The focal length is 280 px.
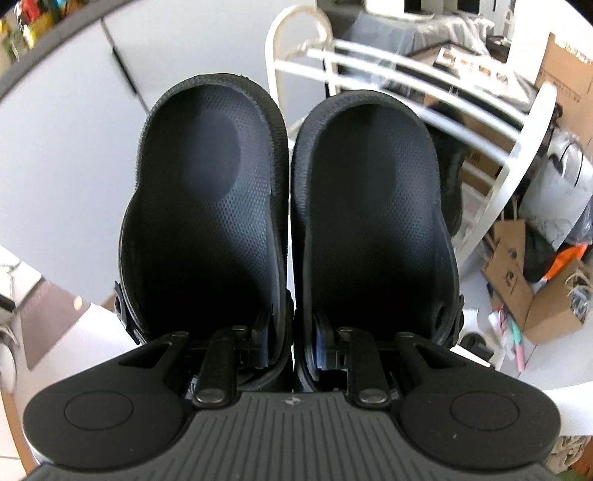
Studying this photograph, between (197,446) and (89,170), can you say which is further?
(89,170)

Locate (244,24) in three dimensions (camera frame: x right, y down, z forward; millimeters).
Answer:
(-108, -494, 441)

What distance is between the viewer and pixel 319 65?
650 millimetres

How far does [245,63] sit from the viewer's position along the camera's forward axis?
52.2cm

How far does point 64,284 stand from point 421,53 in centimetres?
118.7

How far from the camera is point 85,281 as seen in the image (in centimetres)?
62.3

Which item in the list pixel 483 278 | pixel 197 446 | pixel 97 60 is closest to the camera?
pixel 197 446

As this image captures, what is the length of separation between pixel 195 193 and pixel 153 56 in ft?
1.581

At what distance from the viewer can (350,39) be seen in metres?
0.642

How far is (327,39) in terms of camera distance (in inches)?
16.51

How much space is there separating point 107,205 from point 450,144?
0.716 m

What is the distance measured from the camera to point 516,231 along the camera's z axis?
59.8 cm

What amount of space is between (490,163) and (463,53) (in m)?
0.361

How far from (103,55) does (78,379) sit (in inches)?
21.83

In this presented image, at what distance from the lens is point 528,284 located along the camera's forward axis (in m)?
0.635

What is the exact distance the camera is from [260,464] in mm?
38

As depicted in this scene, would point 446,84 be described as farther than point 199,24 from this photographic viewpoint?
Yes

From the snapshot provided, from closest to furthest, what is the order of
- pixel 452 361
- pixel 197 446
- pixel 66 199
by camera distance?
pixel 197 446 → pixel 452 361 → pixel 66 199

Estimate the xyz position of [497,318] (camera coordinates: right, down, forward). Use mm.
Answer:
(600, 202, 629)

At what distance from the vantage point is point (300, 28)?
52.1cm

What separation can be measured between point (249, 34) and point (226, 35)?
59 mm

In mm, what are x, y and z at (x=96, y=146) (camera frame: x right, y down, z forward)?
(-412, -216, 433)
